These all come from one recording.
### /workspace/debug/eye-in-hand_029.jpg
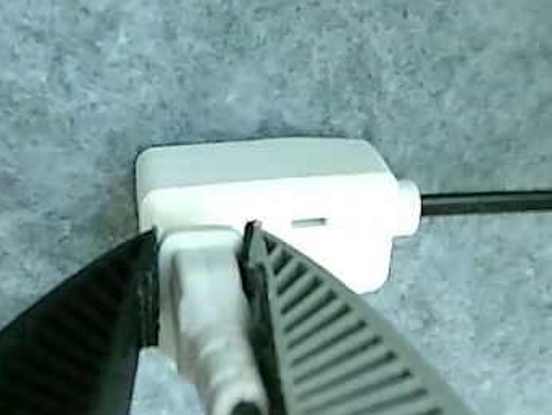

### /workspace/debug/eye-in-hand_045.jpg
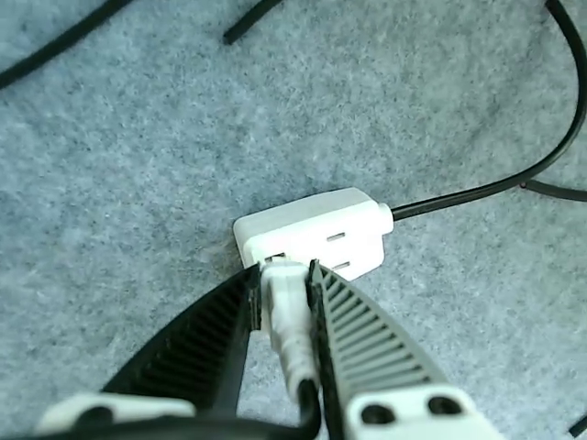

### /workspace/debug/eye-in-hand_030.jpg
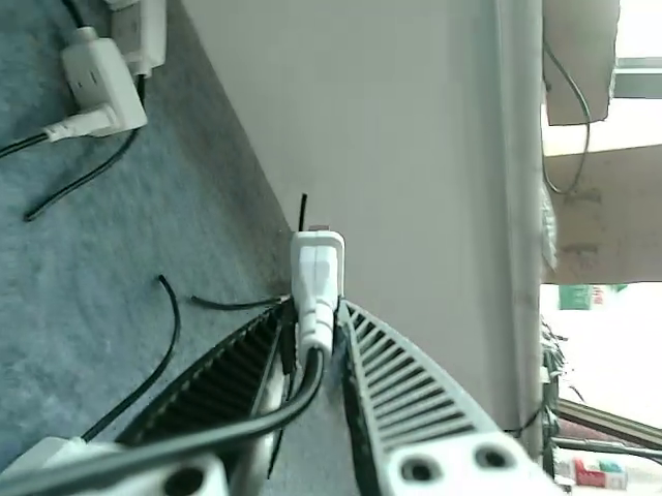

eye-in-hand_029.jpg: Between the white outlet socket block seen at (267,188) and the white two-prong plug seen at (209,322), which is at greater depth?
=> the white outlet socket block
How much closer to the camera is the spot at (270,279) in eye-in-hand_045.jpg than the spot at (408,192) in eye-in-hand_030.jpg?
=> 357 millimetres
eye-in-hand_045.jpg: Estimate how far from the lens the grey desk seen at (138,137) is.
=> 129 millimetres
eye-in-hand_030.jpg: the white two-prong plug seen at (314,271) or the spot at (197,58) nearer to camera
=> the white two-prong plug seen at (314,271)
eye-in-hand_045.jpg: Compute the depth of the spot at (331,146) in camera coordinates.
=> 150 millimetres
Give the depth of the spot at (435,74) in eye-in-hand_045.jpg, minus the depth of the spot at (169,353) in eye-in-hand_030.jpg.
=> -164 millimetres
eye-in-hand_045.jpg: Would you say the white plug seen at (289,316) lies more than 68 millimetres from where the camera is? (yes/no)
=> yes
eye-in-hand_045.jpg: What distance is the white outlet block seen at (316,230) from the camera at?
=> 137 millimetres
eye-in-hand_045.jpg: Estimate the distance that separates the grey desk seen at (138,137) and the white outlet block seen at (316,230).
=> 63 millimetres
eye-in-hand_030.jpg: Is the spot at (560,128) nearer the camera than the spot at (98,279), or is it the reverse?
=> the spot at (98,279)
